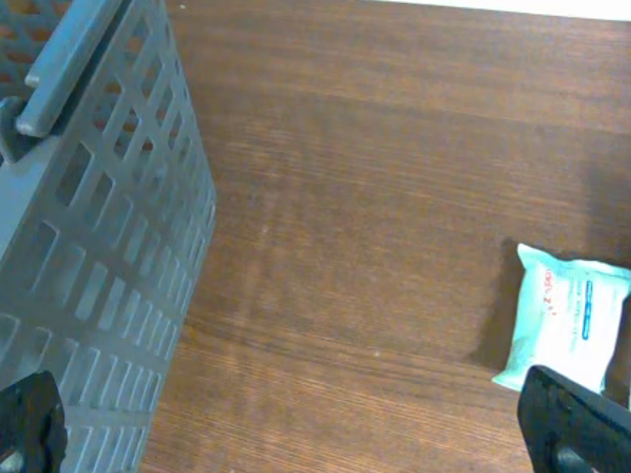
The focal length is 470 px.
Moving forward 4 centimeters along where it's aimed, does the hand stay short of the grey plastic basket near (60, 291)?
yes

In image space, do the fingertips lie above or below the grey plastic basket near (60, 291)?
below

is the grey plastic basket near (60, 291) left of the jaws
yes

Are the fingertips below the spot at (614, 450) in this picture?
no

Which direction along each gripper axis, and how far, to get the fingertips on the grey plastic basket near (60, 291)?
left: 9.8 centimeters, then down: 3.6 centimeters, then forward: 9.3 centimeters

